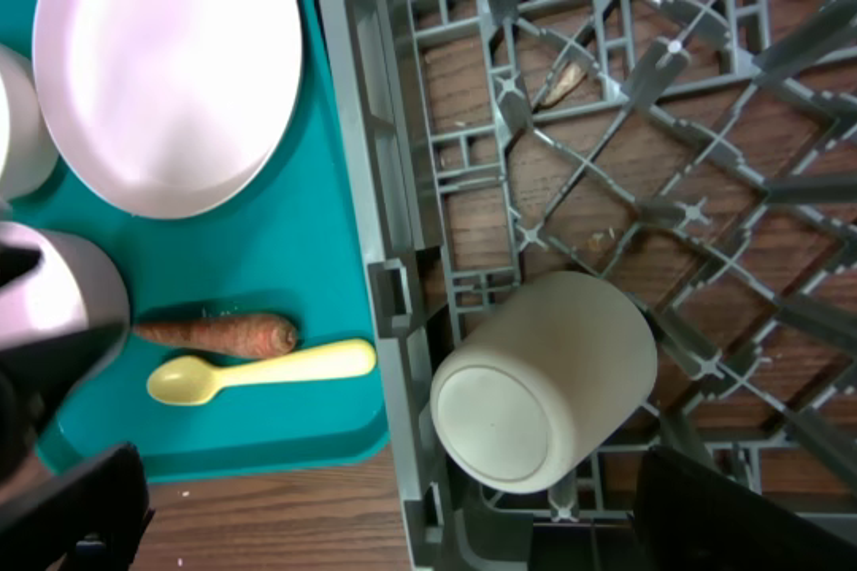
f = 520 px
What's the depth to the pale yellow spoon?
~13.1 in.
Can you estimate how wide the white cup at pixel x=543, y=381 actually is?
~2.3 in.
I want to know how far the white cup at pixel x=543, y=381 is from the white-pinkish plate at pixel x=169, y=73.
~11.3 in.
What's the camera depth reading for the white-pinkish plate?
~12.4 in.
